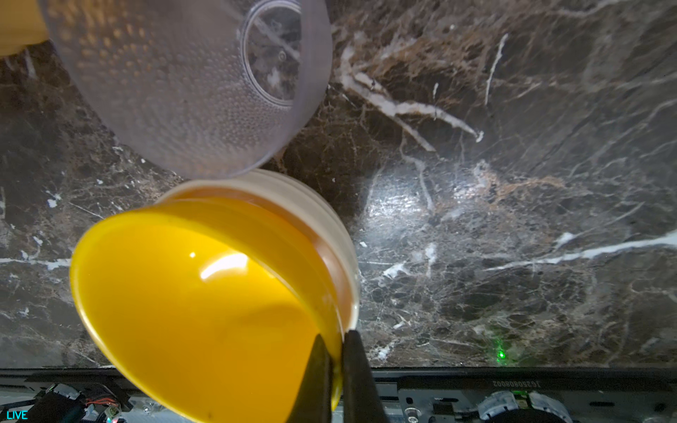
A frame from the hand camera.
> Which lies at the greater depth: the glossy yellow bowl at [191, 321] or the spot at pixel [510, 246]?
the spot at pixel [510, 246]
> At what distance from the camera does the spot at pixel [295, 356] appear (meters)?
about 0.126 m
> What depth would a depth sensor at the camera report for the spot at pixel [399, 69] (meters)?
about 0.121 m
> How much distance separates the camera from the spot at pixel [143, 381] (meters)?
about 0.112 m
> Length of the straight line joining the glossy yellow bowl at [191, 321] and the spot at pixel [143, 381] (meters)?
about 0.029 m
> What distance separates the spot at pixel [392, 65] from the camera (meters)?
about 0.121 m
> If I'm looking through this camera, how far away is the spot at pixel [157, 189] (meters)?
about 0.181 m
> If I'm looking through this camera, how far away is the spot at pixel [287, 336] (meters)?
about 0.134 m
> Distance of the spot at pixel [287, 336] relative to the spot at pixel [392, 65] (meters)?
about 0.148 m
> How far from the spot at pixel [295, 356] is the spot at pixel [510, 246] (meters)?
about 0.145 m
